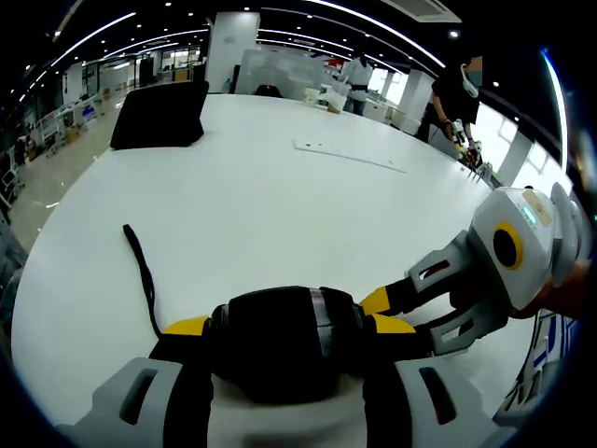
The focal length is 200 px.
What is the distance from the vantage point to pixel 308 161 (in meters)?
0.37

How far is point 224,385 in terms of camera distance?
10.5 centimetres

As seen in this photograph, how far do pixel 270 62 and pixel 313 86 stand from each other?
275 mm

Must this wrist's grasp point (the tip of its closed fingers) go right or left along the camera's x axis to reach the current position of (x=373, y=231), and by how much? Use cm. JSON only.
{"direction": "right", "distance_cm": 11.0}

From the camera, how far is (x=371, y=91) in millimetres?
3848

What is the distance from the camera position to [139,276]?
15.2cm

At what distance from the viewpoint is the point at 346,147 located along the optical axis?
47.8cm

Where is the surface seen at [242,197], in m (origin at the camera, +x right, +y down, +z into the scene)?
(-0.069, -0.042, 0.259)

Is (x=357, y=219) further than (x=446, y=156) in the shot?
No

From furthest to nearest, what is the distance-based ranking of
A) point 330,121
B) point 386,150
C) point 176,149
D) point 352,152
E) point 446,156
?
point 446,156
point 330,121
point 386,150
point 352,152
point 176,149

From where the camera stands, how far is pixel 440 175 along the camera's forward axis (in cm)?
59.2

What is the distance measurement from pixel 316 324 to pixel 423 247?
270 millimetres

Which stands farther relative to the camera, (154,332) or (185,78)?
(185,78)

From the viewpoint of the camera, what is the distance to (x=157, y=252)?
177 millimetres

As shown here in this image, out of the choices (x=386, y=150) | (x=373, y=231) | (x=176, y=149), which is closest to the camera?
(x=373, y=231)

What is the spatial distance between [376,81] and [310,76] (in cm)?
570.2

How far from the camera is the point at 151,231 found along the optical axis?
7.61 inches

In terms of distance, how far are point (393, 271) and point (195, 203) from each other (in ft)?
0.88

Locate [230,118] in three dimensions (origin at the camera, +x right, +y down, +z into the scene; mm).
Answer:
(-182, -323, 495)

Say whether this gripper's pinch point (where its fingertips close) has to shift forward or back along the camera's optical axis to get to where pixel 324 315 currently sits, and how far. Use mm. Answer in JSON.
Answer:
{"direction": "back", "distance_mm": 35}

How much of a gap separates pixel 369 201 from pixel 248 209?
201 millimetres

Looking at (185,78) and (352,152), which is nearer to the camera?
(352,152)

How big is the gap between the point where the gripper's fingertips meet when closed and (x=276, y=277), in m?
0.08

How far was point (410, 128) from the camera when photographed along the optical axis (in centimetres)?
419.4

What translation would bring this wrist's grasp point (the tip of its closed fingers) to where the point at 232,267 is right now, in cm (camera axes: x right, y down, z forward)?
(-6.3, -2.0, 7.2)

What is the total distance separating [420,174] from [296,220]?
496 mm

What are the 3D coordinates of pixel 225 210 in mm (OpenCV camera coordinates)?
(-85, -22, 237)
